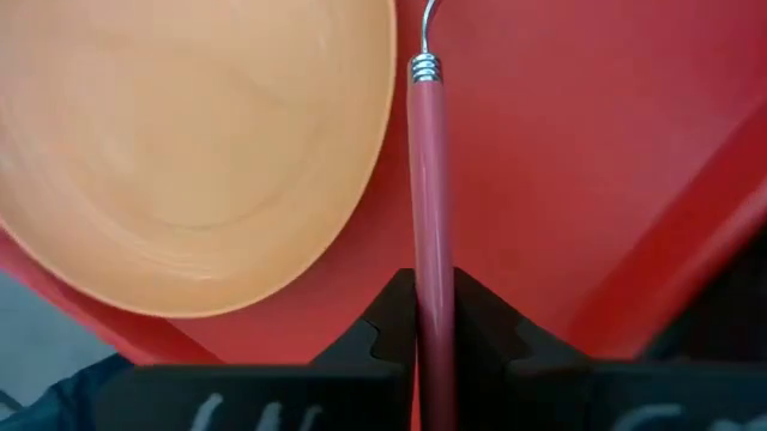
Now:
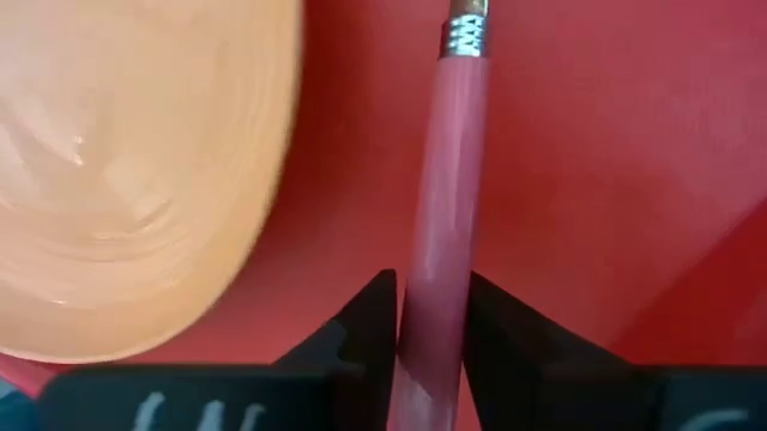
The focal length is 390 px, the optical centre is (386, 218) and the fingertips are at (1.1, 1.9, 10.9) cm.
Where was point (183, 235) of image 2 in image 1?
[273, 229]
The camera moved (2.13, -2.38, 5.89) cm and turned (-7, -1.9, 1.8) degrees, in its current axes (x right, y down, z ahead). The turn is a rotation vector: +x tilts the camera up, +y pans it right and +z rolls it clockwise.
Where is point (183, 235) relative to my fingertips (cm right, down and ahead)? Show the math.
Same point in image 1: (273, 229)
Lens distortion: small
Corrected for the turn = (273, 229) rotated by (7, 1.9, -1.8) degrees = (286, 185)
Disparity in x = 286 - 183 = 103 px
Pixels from centre = 286 - 386 = -100 px
Depth = (focal length * move right - pixels from centre * move ahead) / disparity = (390 * 2.13 - (-100) * 5.89) / 103 = (830.7 - (-589)) / 103 = 1419.7 / 103 = 13.8 cm
Right of the camera = (x - centre x) * depth / focal length = (183 - 386) * 13.8 / 390 = -7.2 cm
Down from the camera = (y - centre y) * depth / focal length = (235 - 218) * 13.8 / 390 = 0.6 cm
Offset = (right, down, depth) - fingertips = (-7.2, 0.6, 13.8) - (1.1, 1.9, 10.9) = (-8.3, -1.3, 2.9) cm
Between the fingers? no
